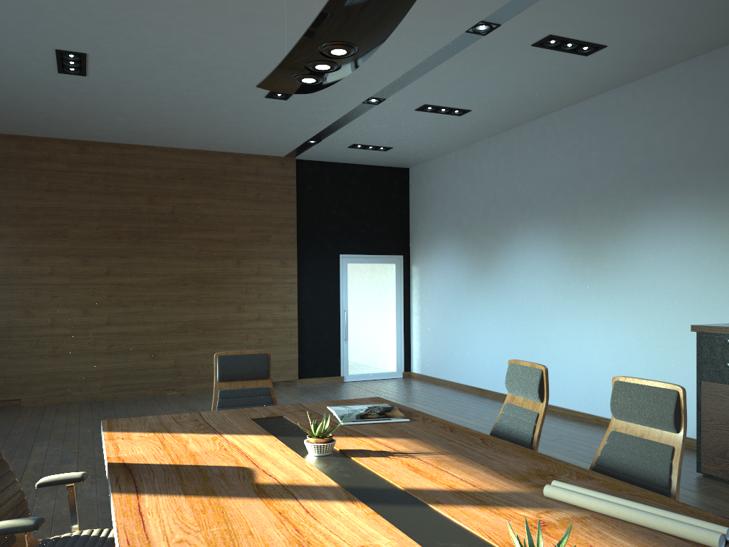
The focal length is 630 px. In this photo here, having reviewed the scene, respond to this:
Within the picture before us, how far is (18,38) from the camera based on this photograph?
5.37m

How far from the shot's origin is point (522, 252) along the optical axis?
8.35m

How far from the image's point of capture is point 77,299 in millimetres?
8940

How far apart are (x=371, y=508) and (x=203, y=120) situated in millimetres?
6887

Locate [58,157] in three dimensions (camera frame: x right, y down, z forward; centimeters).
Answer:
(-428, -202, 882)

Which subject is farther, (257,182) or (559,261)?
(257,182)

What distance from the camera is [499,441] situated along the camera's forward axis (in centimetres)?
305

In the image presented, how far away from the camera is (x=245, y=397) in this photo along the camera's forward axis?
4.38 metres

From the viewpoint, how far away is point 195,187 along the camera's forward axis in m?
9.59

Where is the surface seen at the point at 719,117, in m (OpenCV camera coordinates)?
(3.23, -1.68, 5.74)

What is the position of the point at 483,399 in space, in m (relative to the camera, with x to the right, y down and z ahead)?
(1.68, 1.36, 8.89)

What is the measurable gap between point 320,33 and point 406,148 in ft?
24.0

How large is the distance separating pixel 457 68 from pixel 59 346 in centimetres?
652

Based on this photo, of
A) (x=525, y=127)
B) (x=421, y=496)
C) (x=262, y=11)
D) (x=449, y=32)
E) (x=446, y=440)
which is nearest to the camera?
(x=421, y=496)

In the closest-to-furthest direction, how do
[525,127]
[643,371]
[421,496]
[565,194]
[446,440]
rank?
[421,496] → [446,440] → [643,371] → [565,194] → [525,127]

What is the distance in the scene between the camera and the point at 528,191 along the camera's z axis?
821 cm

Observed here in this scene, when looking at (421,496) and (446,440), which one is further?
(446,440)

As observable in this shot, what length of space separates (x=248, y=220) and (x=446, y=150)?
3.27 metres

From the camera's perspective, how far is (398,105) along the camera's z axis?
7394 millimetres

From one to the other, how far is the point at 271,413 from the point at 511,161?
19.5ft

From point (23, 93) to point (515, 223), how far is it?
239 inches

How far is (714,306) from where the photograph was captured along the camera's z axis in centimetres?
582
